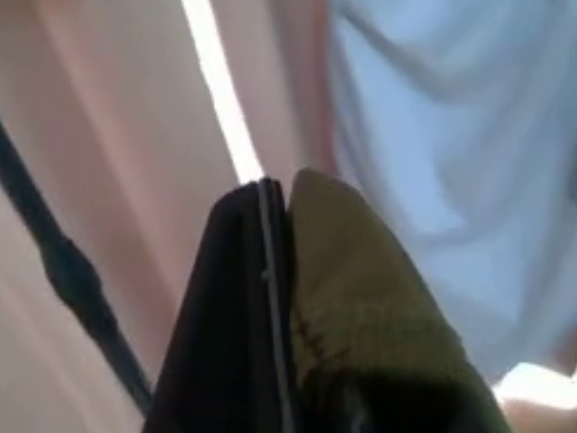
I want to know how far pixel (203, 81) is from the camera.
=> 65.6 centimetres
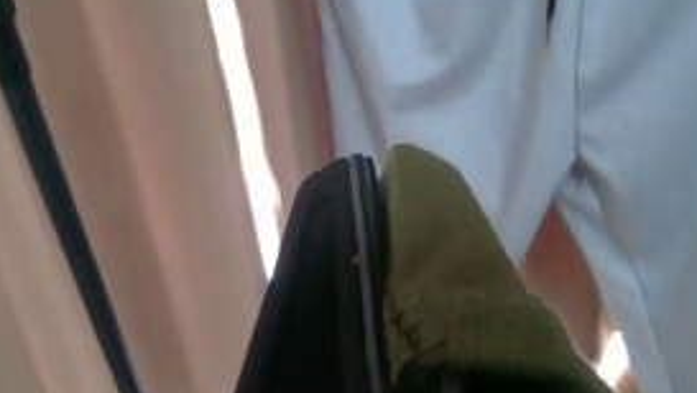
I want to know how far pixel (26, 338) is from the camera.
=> 101.4 centimetres
